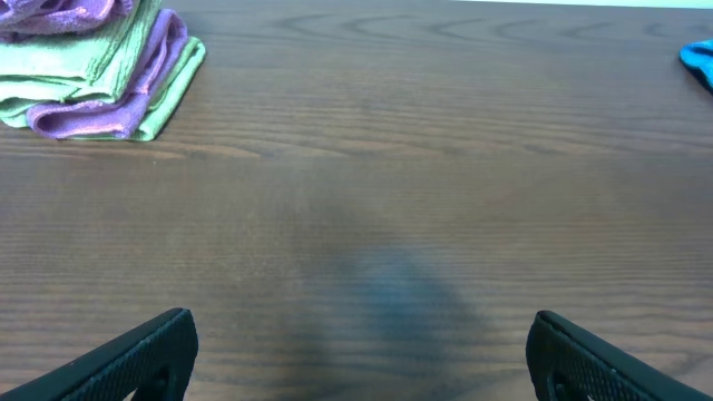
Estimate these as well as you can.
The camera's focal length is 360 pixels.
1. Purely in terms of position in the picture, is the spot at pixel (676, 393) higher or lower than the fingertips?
Lower.
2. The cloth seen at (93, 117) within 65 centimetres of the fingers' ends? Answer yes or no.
Yes.
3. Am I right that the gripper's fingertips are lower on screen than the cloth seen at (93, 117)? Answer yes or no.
Yes.
